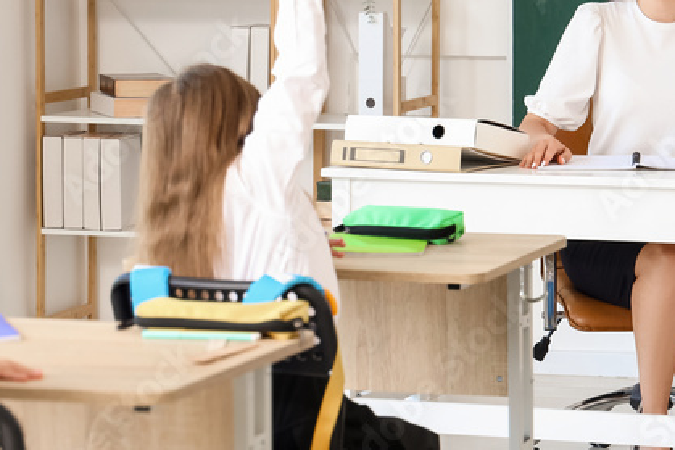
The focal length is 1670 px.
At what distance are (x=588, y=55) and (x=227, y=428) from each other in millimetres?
2216

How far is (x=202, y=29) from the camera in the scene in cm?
594

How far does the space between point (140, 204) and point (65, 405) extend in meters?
0.34

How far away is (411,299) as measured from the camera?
11.3 feet

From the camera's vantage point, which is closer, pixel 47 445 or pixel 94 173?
pixel 47 445

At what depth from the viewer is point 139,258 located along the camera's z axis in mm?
2686

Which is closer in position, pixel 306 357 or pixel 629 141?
pixel 306 357

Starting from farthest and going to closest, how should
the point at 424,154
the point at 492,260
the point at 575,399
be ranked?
the point at 575,399, the point at 424,154, the point at 492,260

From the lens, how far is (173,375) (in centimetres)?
200

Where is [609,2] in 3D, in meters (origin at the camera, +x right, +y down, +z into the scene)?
(0.72, -0.59, 4.39)

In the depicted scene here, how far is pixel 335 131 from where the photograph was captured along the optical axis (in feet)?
18.9

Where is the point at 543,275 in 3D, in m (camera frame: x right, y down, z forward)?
(0.54, 0.13, 4.33)

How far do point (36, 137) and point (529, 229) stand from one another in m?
2.44

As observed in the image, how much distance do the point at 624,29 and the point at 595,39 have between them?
8 centimetres

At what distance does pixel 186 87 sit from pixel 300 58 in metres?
0.27

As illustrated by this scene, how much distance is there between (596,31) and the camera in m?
4.35

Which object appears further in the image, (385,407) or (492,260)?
(385,407)

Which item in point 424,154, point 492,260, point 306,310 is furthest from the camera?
point 424,154

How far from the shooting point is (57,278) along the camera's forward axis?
6.02 m

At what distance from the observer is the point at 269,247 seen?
2.66 metres

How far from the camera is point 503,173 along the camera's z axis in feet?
12.9

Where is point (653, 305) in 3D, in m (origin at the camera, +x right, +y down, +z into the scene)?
(0.79, 0.20, 4.13)

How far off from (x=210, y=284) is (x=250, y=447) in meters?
0.29
